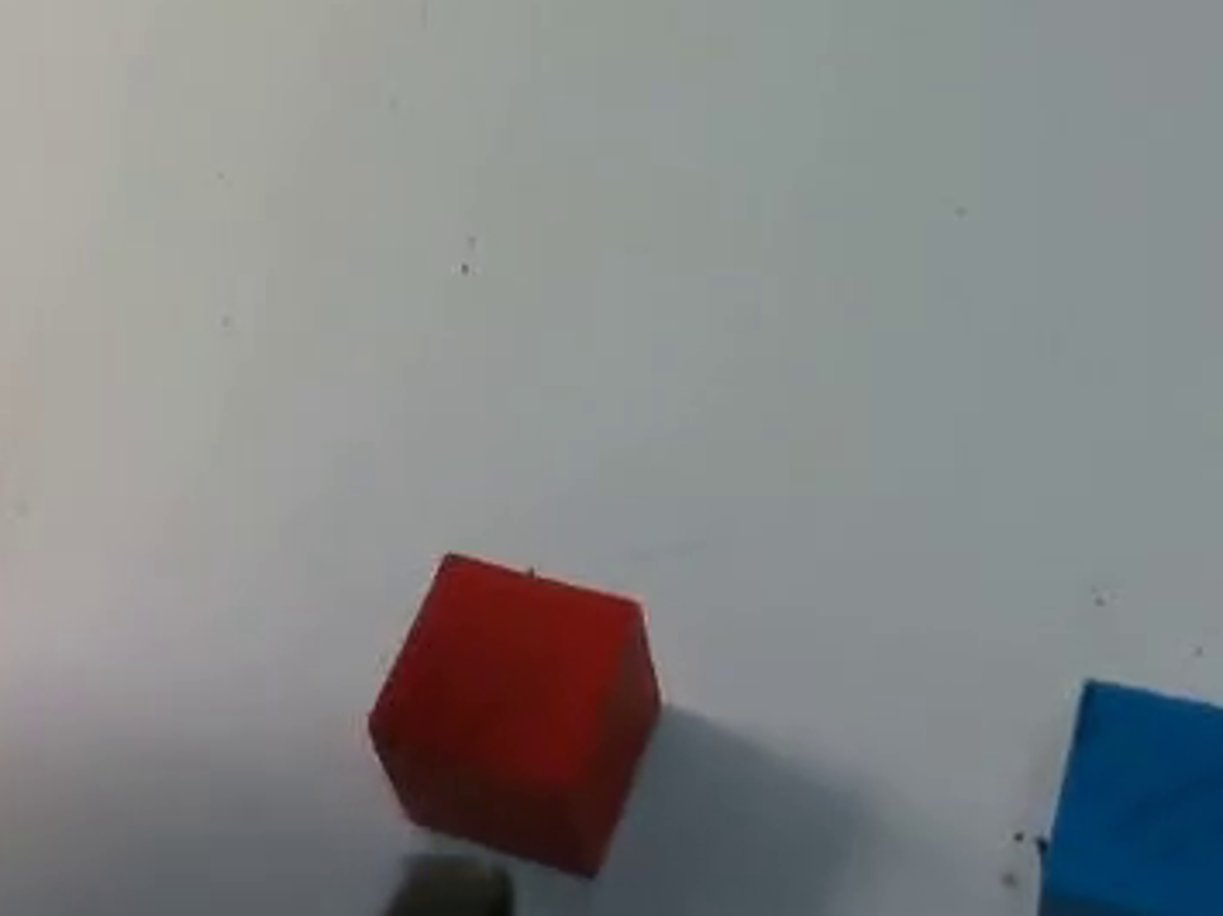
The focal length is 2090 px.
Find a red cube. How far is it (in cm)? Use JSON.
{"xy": [515, 714], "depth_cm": 46.6}
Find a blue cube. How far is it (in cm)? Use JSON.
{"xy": [1173, 869], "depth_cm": 42.7}
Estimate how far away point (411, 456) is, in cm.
57.4
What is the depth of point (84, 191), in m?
0.649
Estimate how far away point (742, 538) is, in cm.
54.4
